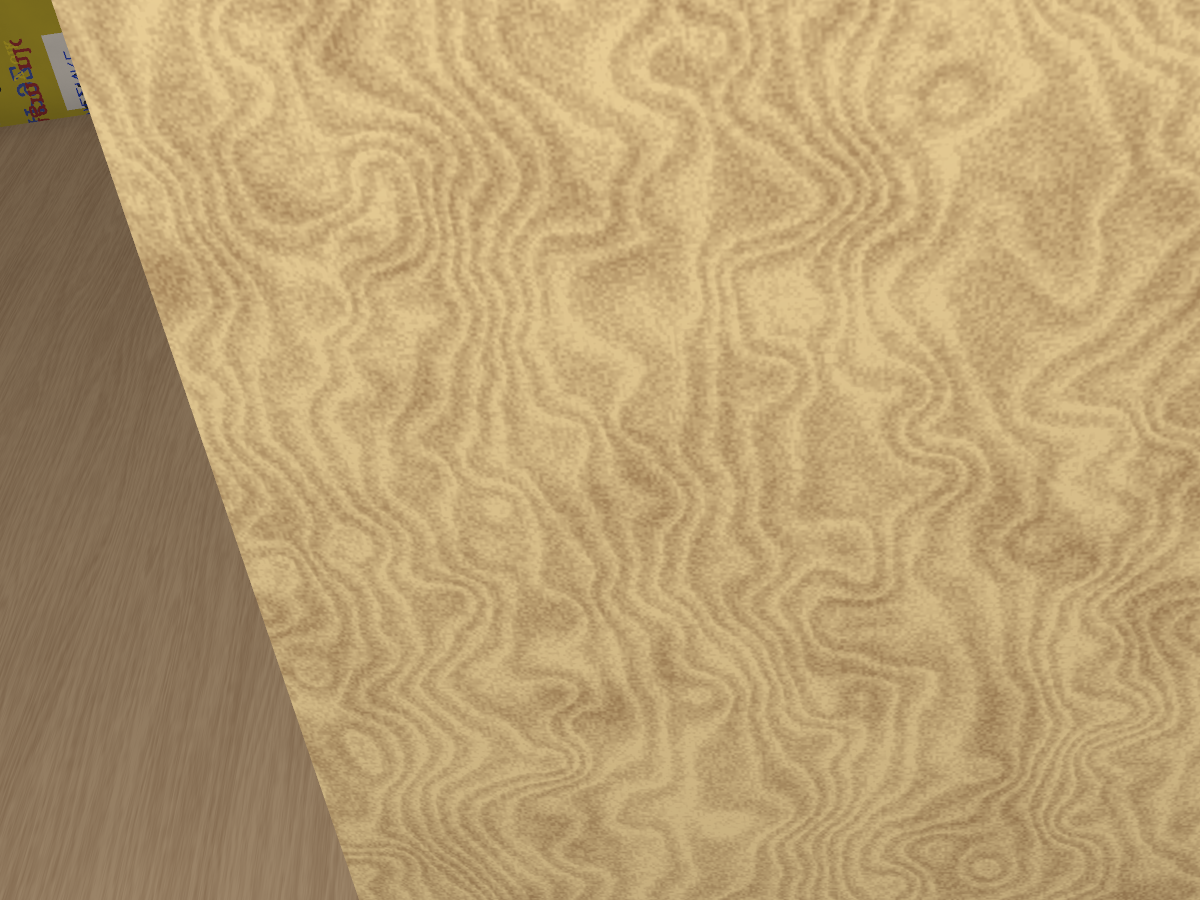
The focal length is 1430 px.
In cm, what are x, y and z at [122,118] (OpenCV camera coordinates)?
(-4.7, -3.3, 14.1)

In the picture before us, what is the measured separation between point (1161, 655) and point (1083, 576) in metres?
0.016

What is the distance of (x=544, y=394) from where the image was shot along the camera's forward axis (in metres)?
0.155

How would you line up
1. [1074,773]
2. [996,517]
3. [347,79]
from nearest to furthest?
[347,79] → [996,517] → [1074,773]

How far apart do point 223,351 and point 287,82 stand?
0.108ft

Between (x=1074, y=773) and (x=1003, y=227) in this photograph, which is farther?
(x=1074, y=773)

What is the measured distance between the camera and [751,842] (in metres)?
0.195

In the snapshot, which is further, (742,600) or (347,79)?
(742,600)

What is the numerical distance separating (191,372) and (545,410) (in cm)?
4.0

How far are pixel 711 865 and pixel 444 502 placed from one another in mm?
70

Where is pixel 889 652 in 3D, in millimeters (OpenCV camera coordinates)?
(35, 24, 172)

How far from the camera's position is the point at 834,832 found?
0.192m

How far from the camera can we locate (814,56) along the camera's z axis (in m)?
0.130

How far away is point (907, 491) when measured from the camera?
158 mm

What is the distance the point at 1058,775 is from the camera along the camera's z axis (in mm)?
181

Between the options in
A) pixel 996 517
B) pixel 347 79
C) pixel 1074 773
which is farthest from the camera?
pixel 1074 773

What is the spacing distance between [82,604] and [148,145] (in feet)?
2.021

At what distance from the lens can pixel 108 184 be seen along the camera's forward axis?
1.153 meters

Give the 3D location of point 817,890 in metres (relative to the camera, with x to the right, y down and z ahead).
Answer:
(0.030, 0.062, 0.199)

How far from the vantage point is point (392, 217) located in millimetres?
144

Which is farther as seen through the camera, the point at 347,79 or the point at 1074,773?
the point at 1074,773

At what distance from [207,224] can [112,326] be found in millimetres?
854

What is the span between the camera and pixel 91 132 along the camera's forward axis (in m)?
1.256
